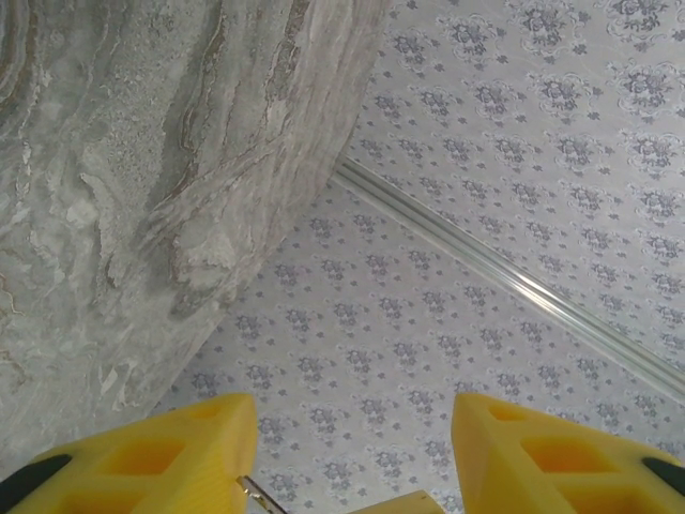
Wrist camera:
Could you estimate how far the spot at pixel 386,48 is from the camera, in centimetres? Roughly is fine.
It's 58 centimetres away.
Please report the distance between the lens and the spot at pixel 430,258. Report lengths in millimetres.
It's roughly 839 millimetres from the lens.
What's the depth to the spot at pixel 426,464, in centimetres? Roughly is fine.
Maybe 71 centimetres.
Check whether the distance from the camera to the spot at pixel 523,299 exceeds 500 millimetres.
Yes.
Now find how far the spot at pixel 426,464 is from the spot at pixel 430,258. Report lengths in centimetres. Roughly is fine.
37 centimetres or so.
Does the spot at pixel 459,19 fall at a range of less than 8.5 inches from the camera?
No.
